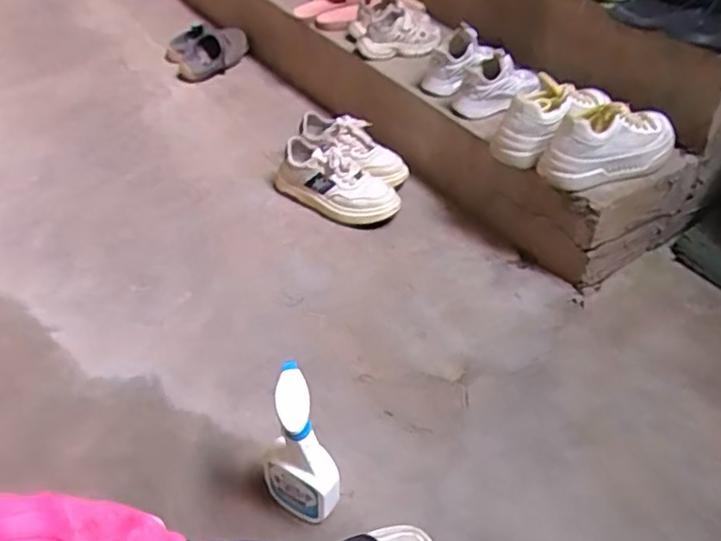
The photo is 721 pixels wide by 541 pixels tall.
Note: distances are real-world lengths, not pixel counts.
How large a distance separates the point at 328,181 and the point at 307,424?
0.608m

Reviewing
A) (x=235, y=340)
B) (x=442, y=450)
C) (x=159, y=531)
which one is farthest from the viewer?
(x=235, y=340)

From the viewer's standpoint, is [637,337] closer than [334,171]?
Yes

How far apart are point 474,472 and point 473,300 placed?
0.330m

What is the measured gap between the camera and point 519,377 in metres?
0.968

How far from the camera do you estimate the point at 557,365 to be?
0.992 metres

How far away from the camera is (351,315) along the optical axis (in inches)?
41.80

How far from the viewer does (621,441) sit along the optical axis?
0.898m

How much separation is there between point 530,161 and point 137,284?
73.2 centimetres

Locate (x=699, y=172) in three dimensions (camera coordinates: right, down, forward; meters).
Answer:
(0.622, -0.179, 1.130)

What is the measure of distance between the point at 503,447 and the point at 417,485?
135 millimetres

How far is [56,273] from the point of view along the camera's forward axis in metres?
1.148

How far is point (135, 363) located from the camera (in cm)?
100.6

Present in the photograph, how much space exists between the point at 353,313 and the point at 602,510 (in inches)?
19.00

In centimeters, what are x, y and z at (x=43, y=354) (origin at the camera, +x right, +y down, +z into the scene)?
(-51.7, 13.7, 100.5)

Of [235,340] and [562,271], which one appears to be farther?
[562,271]

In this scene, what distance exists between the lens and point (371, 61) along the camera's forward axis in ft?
4.521

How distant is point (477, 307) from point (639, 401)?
0.961 ft

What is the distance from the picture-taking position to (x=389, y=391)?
96.9cm

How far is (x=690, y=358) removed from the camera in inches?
39.88

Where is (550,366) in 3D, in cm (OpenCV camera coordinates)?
(30.4, 15.4, 99.0)

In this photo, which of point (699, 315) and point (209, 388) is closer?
point (209, 388)

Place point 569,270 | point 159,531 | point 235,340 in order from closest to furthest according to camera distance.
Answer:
point 159,531, point 235,340, point 569,270
